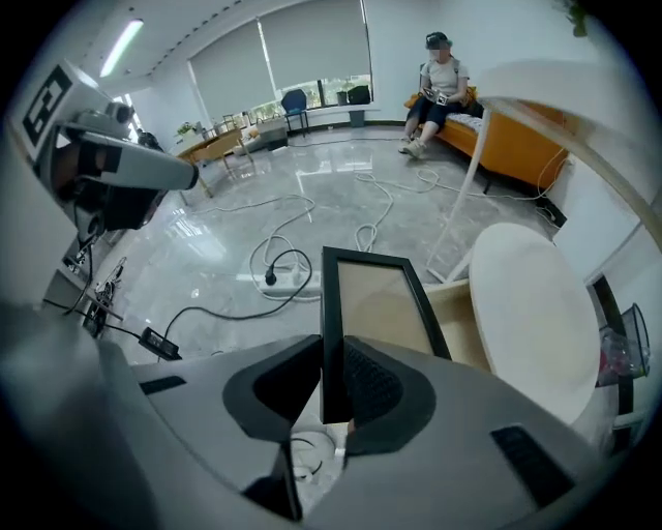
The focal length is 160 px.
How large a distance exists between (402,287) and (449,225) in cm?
27.8

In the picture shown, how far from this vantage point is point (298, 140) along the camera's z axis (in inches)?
78.33

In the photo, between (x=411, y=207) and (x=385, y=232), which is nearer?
(x=385, y=232)

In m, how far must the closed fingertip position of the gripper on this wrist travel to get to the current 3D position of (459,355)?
0.305

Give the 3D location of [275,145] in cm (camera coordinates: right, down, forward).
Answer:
(-75.6, -149.4, 174.8)

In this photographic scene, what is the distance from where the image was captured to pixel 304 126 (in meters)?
2.370

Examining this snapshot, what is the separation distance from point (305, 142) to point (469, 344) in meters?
2.396

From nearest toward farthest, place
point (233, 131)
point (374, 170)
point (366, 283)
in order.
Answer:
point (366, 283) < point (374, 170) < point (233, 131)

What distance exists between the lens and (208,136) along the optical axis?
2371 millimetres

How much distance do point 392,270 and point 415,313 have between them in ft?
0.157

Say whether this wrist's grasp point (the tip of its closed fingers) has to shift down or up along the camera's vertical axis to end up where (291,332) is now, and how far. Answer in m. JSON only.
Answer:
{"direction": "down", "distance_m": 0.143}

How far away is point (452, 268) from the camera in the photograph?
43.1cm

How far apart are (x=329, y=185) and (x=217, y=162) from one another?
3176 mm

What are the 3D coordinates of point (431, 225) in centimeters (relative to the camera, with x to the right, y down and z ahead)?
(39.1, -13.2, 55.6)

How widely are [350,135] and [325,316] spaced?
2367 mm

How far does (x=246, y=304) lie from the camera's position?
0.452 m

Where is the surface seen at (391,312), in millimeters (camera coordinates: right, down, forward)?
(52, 48, 132)

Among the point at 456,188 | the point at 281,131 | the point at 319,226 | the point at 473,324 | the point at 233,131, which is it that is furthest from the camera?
the point at 281,131

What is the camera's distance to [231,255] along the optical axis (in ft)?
1.993

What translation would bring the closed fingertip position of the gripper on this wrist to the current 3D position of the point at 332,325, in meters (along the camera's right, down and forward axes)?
(0.007, -0.001, 0.009)

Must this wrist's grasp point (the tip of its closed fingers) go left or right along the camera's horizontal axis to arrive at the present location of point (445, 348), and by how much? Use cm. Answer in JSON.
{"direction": "right", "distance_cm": 11.0}

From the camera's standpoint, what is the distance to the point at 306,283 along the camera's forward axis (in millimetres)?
446

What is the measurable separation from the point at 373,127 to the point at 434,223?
8.189ft

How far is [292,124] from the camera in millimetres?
2373

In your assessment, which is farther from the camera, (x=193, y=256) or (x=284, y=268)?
(x=193, y=256)

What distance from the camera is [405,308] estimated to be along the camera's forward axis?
13.5cm

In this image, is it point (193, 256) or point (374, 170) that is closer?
point (193, 256)
